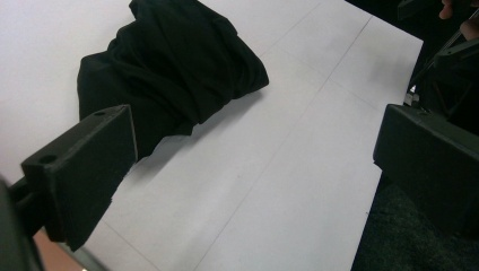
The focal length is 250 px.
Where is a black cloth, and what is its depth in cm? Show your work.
Pixel: (176, 64)
Endpoints: (129, 25), (193, 124)
Apparent size = sqrt((193 - 129)^2 + (124 - 25)^2) = 118 px
Real size ≈ 10.2 cm
Depth = focal length * real size / apparent size = 250 * 10.2 / 118 = 21.6 cm
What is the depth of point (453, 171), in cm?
6.3
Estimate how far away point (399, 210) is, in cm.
25.0
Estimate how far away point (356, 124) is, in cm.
30.8
